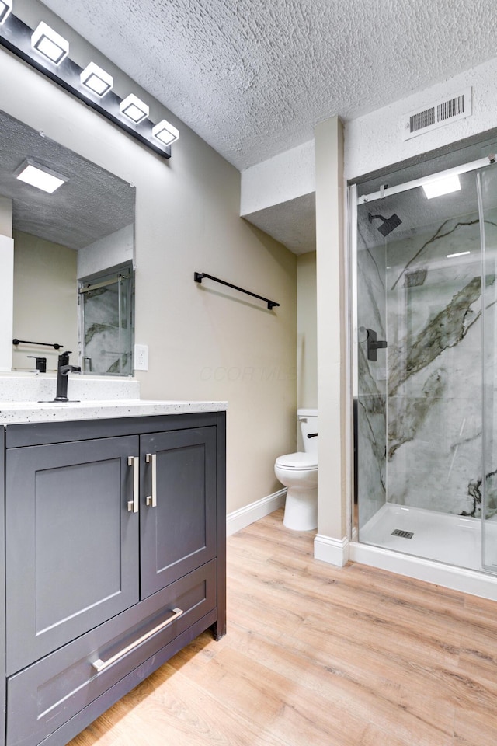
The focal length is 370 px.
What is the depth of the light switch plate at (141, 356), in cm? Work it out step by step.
Edge pixels: (141, 344), (141, 371)
Physical size ≈ 13.3 cm
Size in pixels = 371 - 344 = 27 px
Distance from the camera = focal length · physical size / size in pixels = 370 · 13.3 / 27 = 182.3 cm
